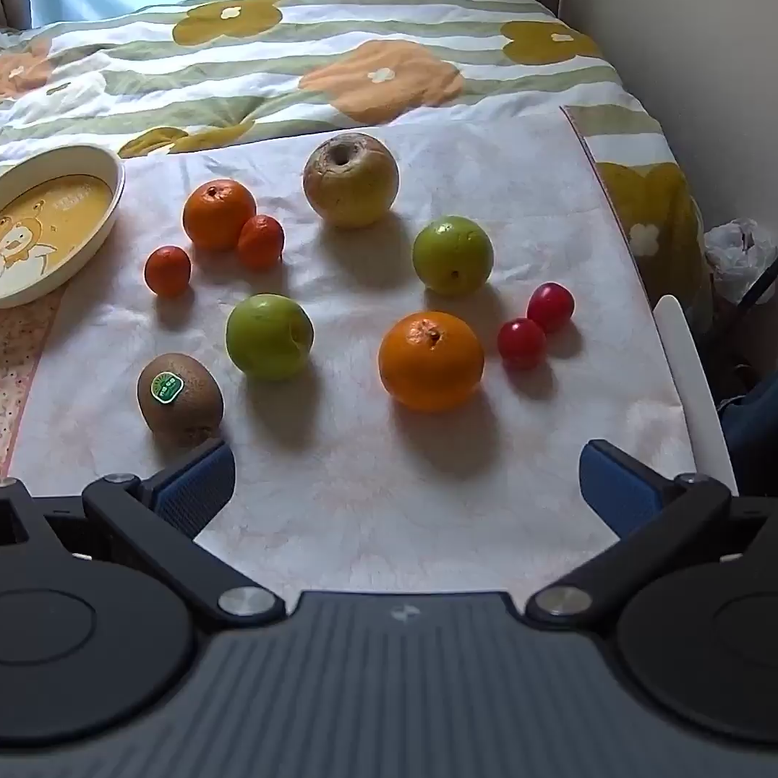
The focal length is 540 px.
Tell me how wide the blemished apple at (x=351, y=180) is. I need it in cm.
Approximately 7.1 cm
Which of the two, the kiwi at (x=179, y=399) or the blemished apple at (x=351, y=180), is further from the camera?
The blemished apple
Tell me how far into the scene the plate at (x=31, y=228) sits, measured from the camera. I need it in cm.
Approximately 41.5 cm
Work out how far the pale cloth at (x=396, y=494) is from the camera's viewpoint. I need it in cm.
Approximately 29.3 cm
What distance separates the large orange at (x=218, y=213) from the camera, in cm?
Approximately 37.9 cm
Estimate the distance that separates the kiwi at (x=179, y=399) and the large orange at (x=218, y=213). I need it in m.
Approximately 0.154 m
